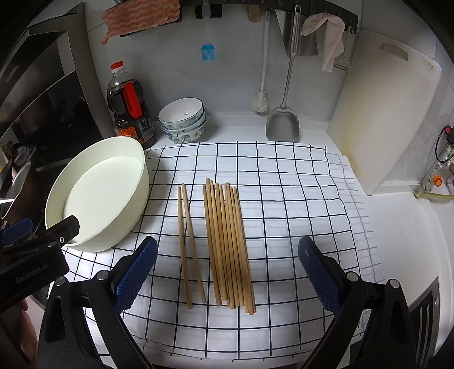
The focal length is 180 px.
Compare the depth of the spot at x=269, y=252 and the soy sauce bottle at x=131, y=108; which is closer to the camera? The spot at x=269, y=252
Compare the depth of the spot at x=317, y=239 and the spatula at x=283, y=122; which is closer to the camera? The spot at x=317, y=239
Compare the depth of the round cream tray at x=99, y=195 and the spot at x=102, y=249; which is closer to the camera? The spot at x=102, y=249
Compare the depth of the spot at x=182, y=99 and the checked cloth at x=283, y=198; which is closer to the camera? The checked cloth at x=283, y=198
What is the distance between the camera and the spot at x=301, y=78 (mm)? 373 mm
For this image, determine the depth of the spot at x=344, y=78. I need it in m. 0.342 m
